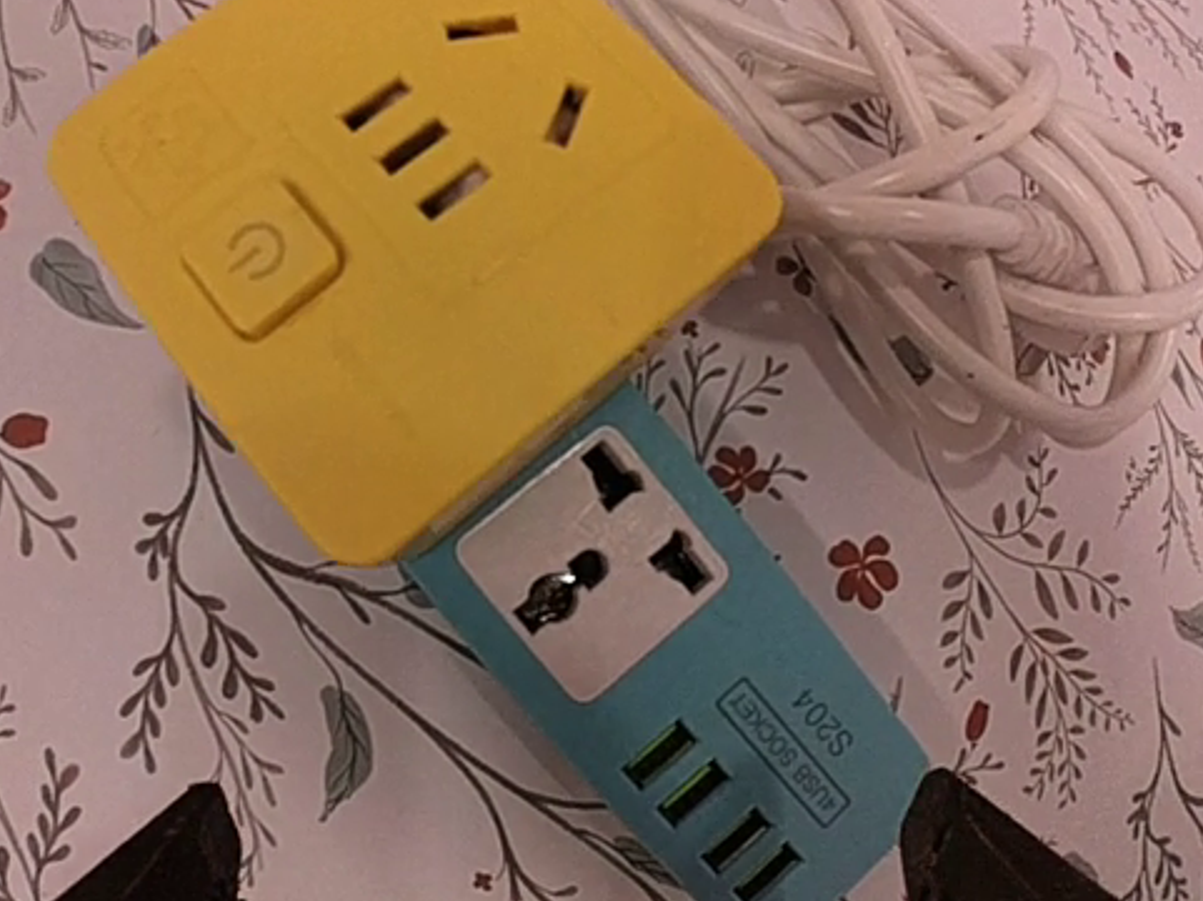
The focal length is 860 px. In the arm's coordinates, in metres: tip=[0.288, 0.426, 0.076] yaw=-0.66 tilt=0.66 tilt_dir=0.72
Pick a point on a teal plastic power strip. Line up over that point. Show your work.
Teal plastic power strip: at (749, 752)
Where the gripper would land: (519, 740)
Gap right in the image ≈ 0.036 m
Gap up in the image ≈ 0.001 m
Image right, in the arm's axes = (cos(yaw), sin(yaw)) = (cos(-0.66), sin(-0.66)) = (0.790, -0.613)
Image up, in the arm's axes = (-sin(yaw), cos(yaw)) = (0.613, 0.790)
Move = gap right * image right + gap up * image up = 0.036 * (0.790, -0.613) + 0.001 * (0.613, 0.790) = (0.029, -0.021) m
New position = tip + move = (0.288, 0.426) + (0.029, -0.021) = (0.317, 0.405) m
Length of the move = sqrt(0.029^2 + (-0.021)^2) = 0.036 m
Lined up before the move (within 0.02 m)? 0.036 >= 0.02, so no
